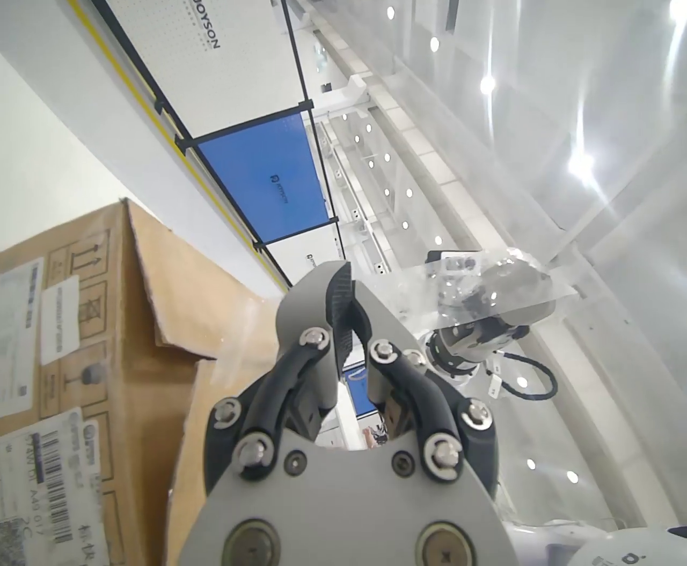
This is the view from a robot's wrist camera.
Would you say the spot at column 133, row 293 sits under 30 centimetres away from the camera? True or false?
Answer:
true
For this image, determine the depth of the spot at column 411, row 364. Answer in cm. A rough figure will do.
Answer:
8
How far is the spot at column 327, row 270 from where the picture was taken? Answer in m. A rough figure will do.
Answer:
0.11
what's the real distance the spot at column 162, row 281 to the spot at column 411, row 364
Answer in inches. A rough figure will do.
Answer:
6
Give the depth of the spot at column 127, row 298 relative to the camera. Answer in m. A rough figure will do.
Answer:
0.15
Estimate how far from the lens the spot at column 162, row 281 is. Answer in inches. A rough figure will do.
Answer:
6
